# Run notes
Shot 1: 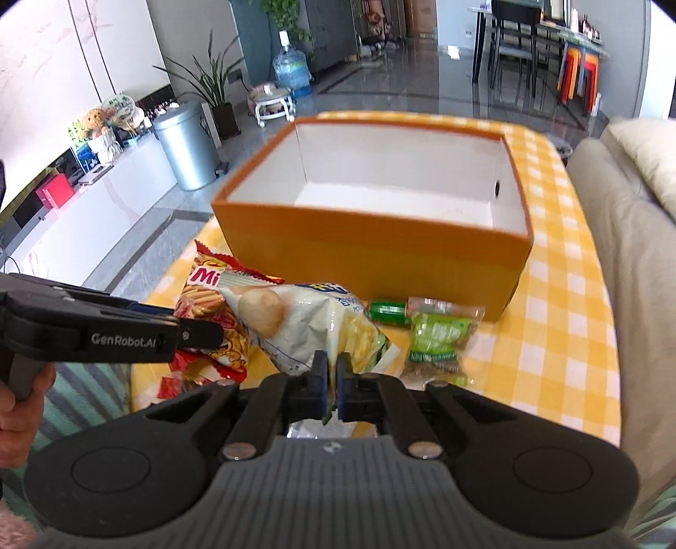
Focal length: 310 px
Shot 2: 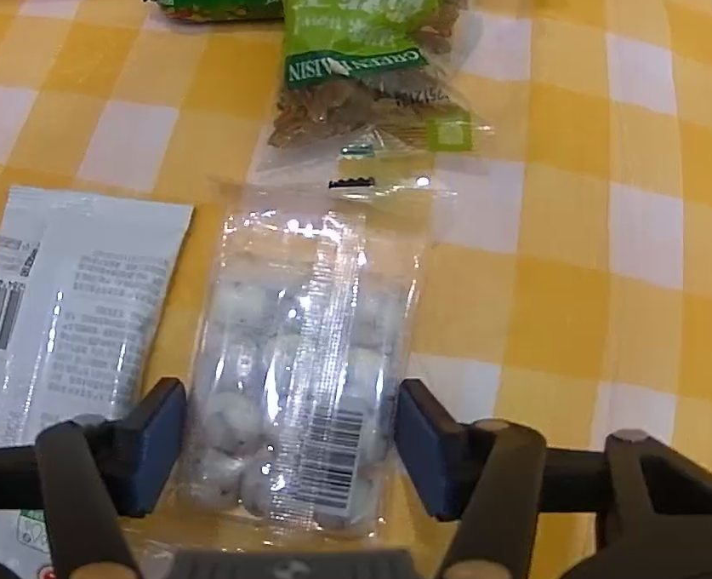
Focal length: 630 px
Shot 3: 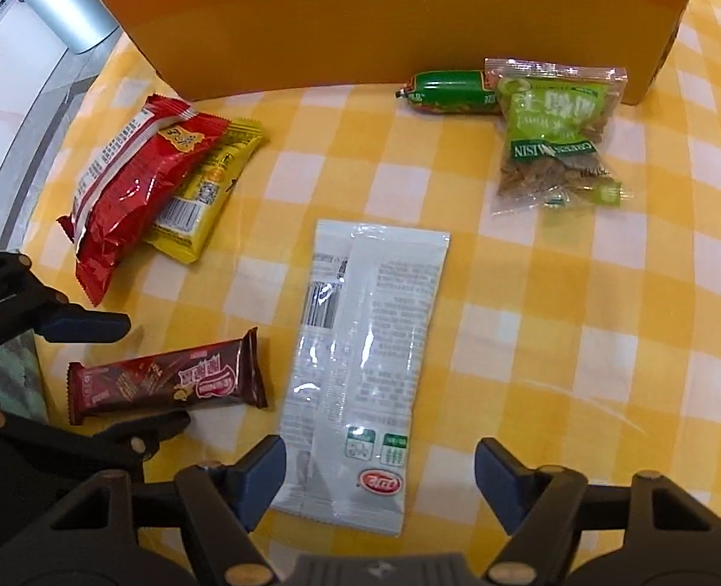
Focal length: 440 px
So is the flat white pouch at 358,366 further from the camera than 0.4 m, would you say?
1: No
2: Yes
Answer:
1: No
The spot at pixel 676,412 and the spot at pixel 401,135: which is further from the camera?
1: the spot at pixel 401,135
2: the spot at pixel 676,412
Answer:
1: the spot at pixel 401,135
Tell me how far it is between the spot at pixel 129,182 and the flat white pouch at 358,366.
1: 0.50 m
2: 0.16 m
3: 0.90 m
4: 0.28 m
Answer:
2: 0.16 m
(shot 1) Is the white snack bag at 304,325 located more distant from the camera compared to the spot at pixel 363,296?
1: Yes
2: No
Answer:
2: No
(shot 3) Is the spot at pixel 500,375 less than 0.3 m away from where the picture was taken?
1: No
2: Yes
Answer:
2: Yes
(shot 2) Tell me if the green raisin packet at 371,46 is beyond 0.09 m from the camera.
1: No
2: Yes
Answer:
2: Yes
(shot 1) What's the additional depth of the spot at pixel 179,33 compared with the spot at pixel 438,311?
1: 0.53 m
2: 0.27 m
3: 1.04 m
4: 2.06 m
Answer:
3: 1.04 m
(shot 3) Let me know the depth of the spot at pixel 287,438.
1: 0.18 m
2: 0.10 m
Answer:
1: 0.18 m
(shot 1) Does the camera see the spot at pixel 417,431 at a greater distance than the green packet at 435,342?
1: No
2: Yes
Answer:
1: No
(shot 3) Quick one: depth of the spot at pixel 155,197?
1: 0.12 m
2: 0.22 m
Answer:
2: 0.22 m
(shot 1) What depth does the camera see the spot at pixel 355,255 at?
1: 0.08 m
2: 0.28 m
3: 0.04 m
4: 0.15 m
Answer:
2: 0.28 m
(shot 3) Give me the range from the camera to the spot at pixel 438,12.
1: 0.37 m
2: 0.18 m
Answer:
2: 0.18 m
